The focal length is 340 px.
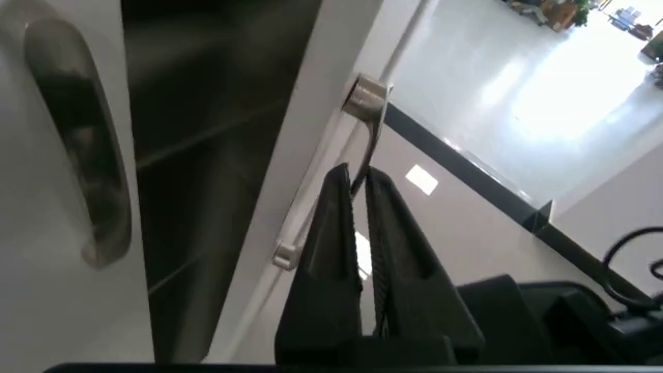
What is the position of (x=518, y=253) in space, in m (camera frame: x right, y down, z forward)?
(0.620, 0.204, 1.115)

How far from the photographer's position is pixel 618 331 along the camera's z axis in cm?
22.8

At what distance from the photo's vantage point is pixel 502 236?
1.148m

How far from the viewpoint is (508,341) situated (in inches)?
9.02

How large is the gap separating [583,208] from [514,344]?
1.139 meters

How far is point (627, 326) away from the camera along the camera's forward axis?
0.231 meters

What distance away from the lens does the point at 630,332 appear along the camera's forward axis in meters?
0.226

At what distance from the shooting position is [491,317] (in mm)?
240

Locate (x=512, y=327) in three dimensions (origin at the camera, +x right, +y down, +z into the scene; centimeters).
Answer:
(12.6, 9.5, 23.4)

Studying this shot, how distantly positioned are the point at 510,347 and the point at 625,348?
0.239 feet

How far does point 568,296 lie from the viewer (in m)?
0.254

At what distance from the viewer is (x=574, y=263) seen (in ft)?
3.657

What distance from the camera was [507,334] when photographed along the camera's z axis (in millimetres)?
232

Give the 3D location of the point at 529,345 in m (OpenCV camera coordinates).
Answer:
(0.135, 0.105, 0.228)
